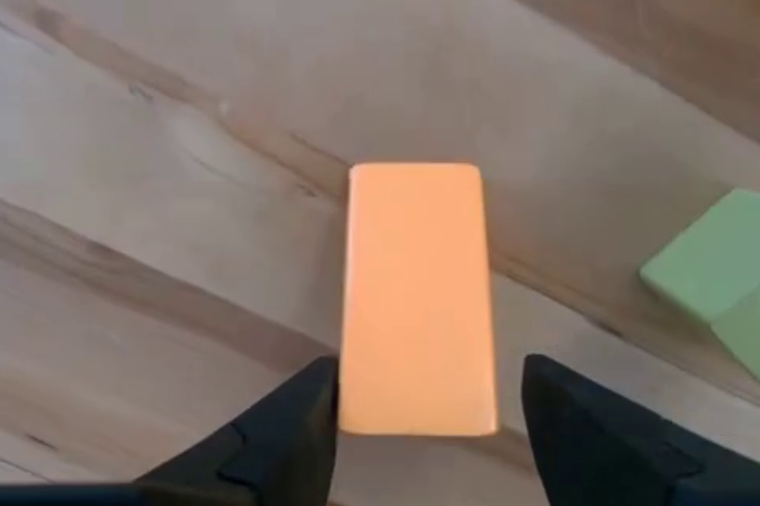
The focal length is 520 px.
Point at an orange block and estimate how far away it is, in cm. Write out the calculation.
Position in the image: (415, 356)
Edges: (419, 165), (419, 434)
Span in pixels = 434 - 165 = 269 px
Real span ~ 5.0 cm
Depth = focal length * real span / span in pixels = 520 * 5.0 / 269 = 9.7 cm
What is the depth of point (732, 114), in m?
0.115
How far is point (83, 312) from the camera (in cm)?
13.6
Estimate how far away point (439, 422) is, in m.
0.090
